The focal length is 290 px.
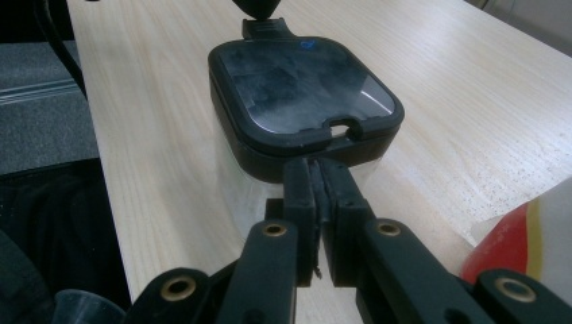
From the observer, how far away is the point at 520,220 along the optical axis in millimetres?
130

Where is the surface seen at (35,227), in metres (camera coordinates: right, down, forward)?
(-0.214, 0.056, 0.249)

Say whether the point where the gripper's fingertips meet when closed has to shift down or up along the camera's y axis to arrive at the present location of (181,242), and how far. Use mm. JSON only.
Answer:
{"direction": "down", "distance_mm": 39}

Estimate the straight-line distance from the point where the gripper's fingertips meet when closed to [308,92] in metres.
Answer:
0.04

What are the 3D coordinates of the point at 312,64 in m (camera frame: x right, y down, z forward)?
(0.012, -0.044, 0.132)

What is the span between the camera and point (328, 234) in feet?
0.26

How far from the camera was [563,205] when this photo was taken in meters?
0.11

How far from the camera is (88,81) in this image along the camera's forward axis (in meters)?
0.24

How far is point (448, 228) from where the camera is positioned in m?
0.20

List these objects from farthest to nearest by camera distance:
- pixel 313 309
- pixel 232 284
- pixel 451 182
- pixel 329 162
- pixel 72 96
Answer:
pixel 72 96 > pixel 451 182 > pixel 313 309 > pixel 329 162 > pixel 232 284

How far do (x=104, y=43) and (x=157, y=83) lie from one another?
0.08m

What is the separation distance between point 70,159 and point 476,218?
1.08m

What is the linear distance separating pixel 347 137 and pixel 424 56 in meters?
0.31

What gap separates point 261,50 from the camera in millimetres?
133

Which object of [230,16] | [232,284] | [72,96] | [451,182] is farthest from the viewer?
[72,96]

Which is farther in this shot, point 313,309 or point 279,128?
point 313,309

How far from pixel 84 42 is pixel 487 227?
14.67 inches

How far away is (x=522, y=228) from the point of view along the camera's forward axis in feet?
0.41

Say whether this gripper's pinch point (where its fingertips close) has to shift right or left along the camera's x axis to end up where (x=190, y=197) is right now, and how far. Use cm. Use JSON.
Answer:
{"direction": "left", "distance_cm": 6.8}

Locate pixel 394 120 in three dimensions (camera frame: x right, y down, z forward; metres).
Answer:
(0.043, -0.016, 0.115)

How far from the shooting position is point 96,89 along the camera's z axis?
23.6 cm

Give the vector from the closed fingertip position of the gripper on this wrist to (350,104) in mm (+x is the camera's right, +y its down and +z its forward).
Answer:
(17, -29, 4)

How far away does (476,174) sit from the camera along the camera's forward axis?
0.23 m

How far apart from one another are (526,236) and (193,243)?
159mm

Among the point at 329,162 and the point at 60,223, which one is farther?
the point at 60,223

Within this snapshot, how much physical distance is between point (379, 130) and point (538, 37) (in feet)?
4.97

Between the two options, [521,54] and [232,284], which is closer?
[232,284]
